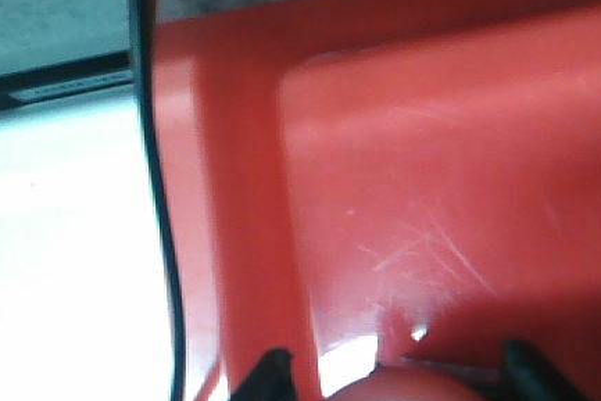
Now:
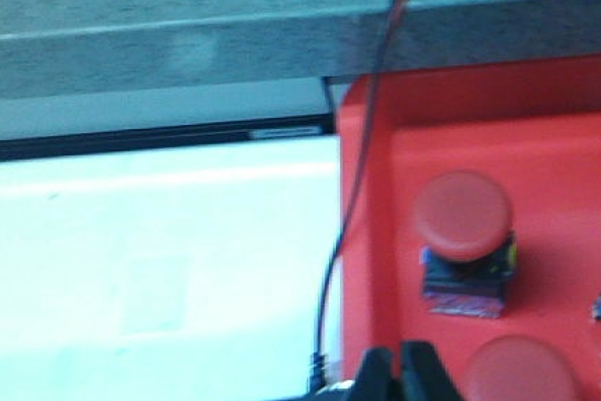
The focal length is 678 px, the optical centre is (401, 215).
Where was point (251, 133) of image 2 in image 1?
[17, 94]
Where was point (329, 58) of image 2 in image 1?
[51, 11]
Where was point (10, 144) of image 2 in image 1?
out of view
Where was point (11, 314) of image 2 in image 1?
out of view
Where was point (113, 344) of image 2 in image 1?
out of view
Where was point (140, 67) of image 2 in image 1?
out of view
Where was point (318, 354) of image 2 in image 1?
out of view
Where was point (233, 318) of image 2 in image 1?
out of view
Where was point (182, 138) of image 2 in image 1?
out of view
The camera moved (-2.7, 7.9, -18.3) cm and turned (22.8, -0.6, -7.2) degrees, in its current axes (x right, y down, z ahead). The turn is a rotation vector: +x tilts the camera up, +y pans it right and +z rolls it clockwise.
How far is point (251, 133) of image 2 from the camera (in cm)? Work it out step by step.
Same point in image 1: (17, 94)
Lens distortion: small
Corrected for the turn = (17, 94) rotated by (-22.8, 0.6, 7.2) degrees = (29, 320)
Parallax in x = 29 - 251 = -222 px
Pixels from centre = 29 - 401 = -372 px
Depth = (focal length × move right - pixels from centre × move ahead) / parallax = (678 × (-2.7) - (-372) × (-18.3)) / (-222) = (-1830.6 - 6807.6) / (-222) = -8638.2 / (-222) = 38.9 cm
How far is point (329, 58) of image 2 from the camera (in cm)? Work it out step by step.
Same point in image 1: (51, 11)
Lens distortion: small
Corrected for the turn = (51, 11) rotated by (-22.8, 0.6, 7.2) degrees = (87, 247)
Parallax in x = 87 - 329 = -242 px
Pixels from centre = 87 - 401 = -314 px
Depth = (focal length × move right - pixels from centre × move ahead) / parallax = (678 × (-2.7) - (-314) × (-18.3)) / (-242) = (-1830.6 - 5746.2) / (-242) = -7576.8 / (-242) = 31.3 cm
